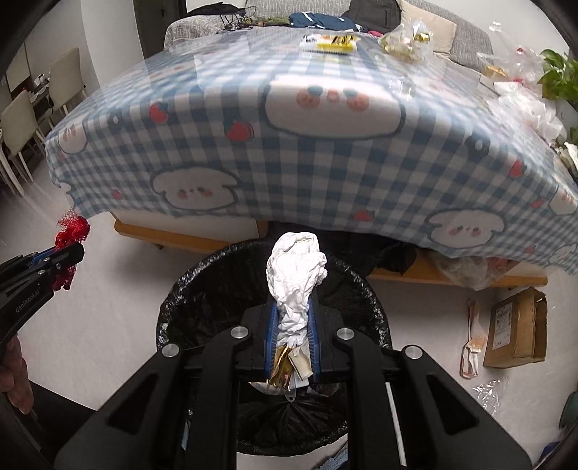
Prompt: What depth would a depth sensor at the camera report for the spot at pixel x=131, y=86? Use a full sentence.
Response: From the lens, the spot at pixel x=131, y=86 is about 0.188 m away.

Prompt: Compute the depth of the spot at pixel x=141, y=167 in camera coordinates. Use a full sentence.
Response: The distance between the lens and the spot at pixel x=141, y=167 is 0.209 m.

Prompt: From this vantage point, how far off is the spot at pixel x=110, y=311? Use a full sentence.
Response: The range from the camera to the spot at pixel x=110, y=311 is 0.468 m.

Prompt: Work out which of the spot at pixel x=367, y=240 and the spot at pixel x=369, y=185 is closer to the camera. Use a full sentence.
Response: Between the spot at pixel x=367, y=240 and the spot at pixel x=369, y=185, the one more in the foreground is the spot at pixel x=369, y=185.

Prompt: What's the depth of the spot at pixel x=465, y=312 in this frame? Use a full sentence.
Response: Relative to the camera, the spot at pixel x=465, y=312 sits at a depth of 0.477 m.

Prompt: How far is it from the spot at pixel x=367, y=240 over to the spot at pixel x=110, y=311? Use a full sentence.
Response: The straight-line distance between the spot at pixel x=367, y=240 and the spot at pixel x=110, y=311 is 0.720 m.

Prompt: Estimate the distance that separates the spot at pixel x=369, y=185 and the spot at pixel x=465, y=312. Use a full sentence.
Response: The Euclidean distance from the spot at pixel x=369, y=185 to the spot at pixel x=465, y=312 measures 0.577 m.

